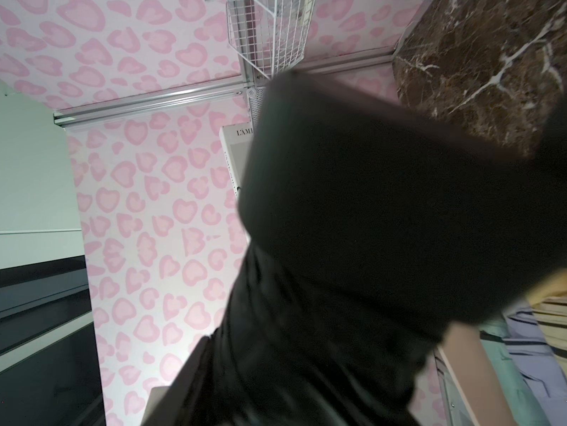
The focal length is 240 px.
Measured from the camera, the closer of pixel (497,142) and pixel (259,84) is pixel (497,142).
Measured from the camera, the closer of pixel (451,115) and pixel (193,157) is pixel (451,115).
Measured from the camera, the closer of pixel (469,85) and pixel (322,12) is pixel (469,85).
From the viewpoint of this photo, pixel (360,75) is 67.9 centimeters away.
